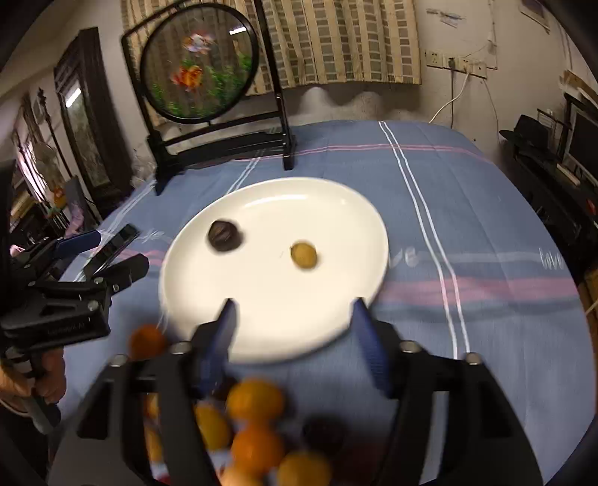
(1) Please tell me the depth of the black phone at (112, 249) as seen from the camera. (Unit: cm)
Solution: 34.6 centimeters.
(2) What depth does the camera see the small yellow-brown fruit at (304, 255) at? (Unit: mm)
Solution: 230 millimeters.
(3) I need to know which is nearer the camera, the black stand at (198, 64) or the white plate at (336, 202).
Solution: The white plate.
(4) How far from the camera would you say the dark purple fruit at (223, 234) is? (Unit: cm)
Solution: 27.1 centimeters.
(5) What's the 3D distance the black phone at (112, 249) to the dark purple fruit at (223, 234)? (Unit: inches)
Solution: 11.1 inches.
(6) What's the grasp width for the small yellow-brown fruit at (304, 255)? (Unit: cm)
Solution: 2.7 centimeters.
